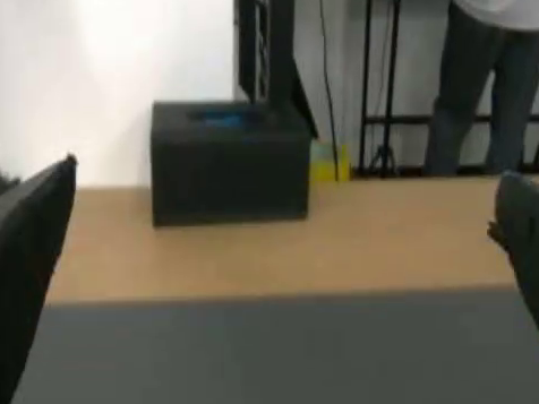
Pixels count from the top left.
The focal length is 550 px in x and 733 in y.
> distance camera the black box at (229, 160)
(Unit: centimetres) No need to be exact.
Approximately 68 cm.
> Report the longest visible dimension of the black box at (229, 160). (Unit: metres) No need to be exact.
I'd put the black box at (229, 160) at 0.19 m.
